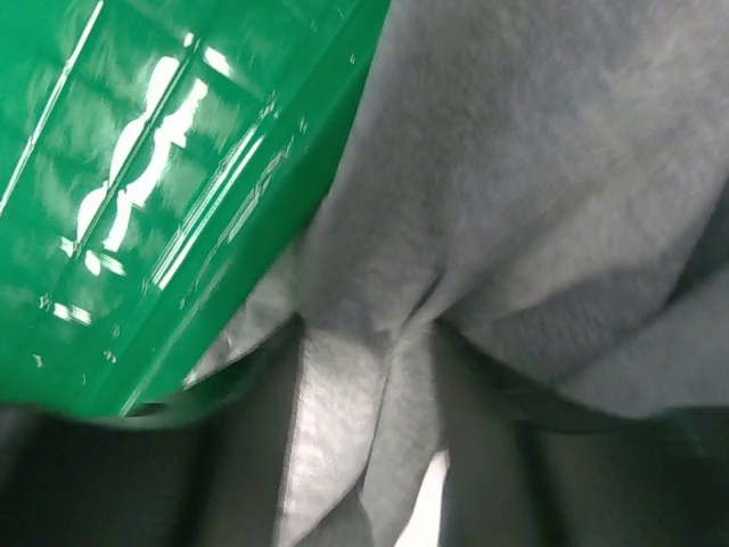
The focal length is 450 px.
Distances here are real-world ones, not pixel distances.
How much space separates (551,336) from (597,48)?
8.4 cm

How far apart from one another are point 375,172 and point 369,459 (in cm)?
10.1

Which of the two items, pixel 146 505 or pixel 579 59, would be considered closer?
pixel 146 505

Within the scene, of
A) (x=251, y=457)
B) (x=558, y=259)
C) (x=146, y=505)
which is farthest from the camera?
(x=558, y=259)

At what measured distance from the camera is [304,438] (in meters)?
0.157

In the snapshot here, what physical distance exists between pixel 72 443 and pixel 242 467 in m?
0.043

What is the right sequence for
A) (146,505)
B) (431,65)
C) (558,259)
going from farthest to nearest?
1. (558,259)
2. (431,65)
3. (146,505)

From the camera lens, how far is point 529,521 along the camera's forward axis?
6.3 centimetres

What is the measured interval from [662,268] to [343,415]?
0.112 metres

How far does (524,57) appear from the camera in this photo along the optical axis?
11.7cm

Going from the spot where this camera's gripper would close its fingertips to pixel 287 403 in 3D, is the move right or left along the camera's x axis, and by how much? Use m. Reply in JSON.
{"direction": "left", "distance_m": 0.020}

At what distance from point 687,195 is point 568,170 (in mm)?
35

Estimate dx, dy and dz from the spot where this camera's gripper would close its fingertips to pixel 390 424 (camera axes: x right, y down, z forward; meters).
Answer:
(0.008, 0.036, 0.004)

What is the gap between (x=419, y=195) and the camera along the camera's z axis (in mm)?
130

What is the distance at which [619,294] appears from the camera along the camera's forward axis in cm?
13.5

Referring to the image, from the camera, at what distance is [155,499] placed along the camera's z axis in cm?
5.4

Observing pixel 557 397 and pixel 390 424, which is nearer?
pixel 557 397

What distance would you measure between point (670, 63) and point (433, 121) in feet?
0.211

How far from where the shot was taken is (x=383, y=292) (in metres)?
0.139

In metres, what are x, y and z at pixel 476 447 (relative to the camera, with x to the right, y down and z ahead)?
(0.020, 0.034, 0.084)

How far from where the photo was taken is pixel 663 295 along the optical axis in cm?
13.4

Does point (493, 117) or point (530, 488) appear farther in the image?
point (493, 117)

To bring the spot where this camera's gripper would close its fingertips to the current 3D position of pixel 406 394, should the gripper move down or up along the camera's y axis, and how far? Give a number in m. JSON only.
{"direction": "down", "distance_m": 0.025}

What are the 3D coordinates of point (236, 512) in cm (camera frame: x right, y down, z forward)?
(-2.3, 4.1, 7.5)

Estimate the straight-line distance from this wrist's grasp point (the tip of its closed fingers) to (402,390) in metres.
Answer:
0.026

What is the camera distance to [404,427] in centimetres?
15.2

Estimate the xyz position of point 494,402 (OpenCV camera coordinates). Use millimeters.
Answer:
(22, 23, 79)
